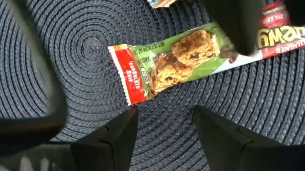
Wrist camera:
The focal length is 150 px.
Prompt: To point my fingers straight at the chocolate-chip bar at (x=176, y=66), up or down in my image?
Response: up

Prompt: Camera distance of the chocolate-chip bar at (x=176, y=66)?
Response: 99 millimetres

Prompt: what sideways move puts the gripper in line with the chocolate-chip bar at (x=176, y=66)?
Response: 5 millimetres to the right

